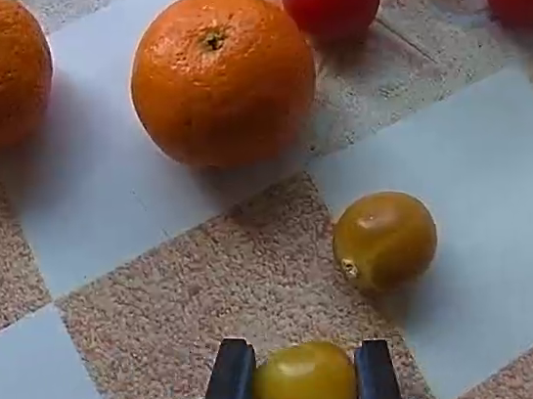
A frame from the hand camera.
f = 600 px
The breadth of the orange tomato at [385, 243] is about 2 cm.
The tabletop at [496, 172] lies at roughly 14 cm from the camera.
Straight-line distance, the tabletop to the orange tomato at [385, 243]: 4 cm.
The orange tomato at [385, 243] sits 12 cm from the camera.
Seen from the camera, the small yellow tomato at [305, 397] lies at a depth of 11 cm.
